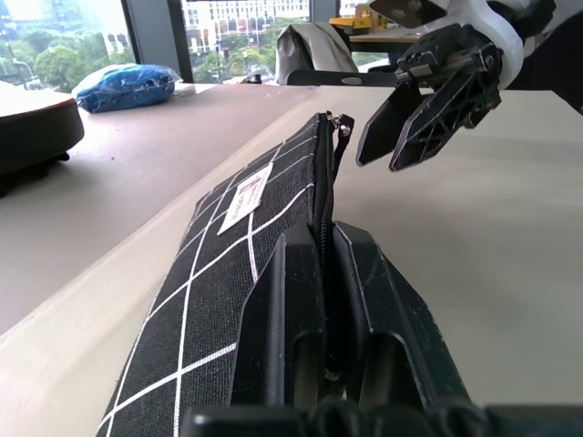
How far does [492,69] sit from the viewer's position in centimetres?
21.7

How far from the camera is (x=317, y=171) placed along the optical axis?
13.8cm

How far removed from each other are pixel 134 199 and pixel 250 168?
16.5 centimetres

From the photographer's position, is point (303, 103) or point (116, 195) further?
point (303, 103)

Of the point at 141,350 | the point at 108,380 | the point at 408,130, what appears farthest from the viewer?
the point at 408,130

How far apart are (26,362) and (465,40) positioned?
309 mm

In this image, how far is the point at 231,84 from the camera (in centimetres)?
75.2

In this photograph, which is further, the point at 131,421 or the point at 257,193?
the point at 257,193

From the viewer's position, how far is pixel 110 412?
0.394ft

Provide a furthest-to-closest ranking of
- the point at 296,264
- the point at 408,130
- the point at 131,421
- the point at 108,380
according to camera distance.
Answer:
the point at 408,130
the point at 108,380
the point at 131,421
the point at 296,264

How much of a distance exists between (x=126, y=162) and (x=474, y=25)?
351mm

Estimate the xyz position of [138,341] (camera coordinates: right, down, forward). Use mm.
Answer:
(-60, 48, 141)

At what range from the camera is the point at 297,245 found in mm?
79

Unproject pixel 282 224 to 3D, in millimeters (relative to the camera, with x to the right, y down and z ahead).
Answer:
(-3, 2, 130)

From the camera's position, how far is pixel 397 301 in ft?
0.214

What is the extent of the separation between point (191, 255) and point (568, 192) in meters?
0.309

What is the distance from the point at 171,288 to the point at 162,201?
6.89 inches

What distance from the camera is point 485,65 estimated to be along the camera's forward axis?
0.214 meters

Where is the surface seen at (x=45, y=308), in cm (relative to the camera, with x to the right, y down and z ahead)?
(-14.2, 5.1, 20.6)

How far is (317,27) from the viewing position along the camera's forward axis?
1.109m

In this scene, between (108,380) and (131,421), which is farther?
(108,380)

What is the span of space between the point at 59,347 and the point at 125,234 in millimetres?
105

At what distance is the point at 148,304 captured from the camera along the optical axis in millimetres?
206
